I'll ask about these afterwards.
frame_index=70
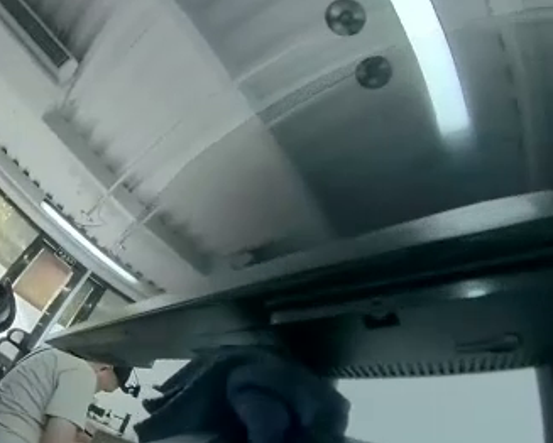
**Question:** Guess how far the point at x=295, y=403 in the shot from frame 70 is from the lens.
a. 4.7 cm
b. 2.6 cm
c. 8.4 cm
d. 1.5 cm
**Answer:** c. 8.4 cm

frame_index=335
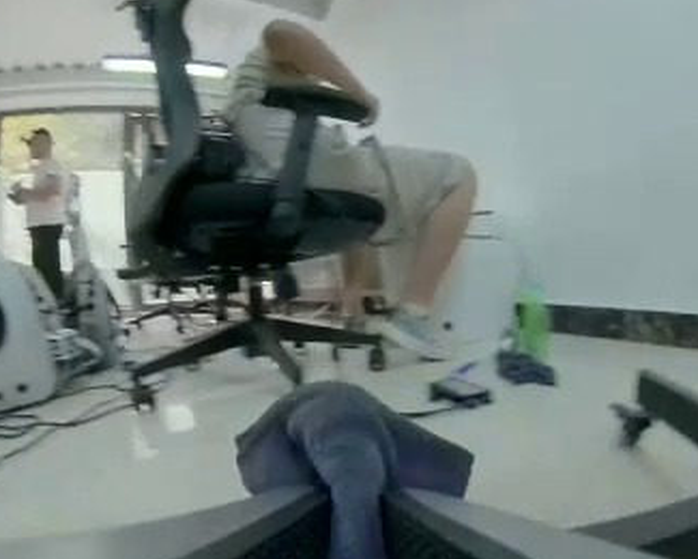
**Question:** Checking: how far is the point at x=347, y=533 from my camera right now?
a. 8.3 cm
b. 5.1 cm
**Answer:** a. 8.3 cm

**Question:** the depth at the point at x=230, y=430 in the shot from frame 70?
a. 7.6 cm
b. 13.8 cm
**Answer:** a. 7.6 cm

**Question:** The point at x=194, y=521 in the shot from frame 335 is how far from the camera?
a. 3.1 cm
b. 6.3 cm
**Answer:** b. 6.3 cm

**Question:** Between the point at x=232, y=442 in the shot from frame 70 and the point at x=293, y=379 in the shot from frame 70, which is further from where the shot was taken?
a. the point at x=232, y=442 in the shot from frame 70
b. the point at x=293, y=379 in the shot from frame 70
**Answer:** b. the point at x=293, y=379 in the shot from frame 70

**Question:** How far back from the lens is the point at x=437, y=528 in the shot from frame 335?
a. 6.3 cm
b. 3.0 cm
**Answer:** a. 6.3 cm

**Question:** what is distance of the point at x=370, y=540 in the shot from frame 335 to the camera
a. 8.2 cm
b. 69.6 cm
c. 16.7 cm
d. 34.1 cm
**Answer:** a. 8.2 cm

